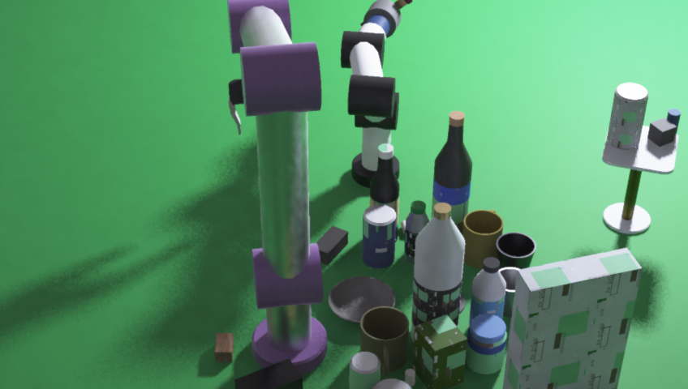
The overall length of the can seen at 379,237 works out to 0.13m.
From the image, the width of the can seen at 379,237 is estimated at 0.06m.
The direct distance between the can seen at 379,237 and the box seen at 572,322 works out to 0.48m.
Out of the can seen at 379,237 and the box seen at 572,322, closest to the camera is the box.
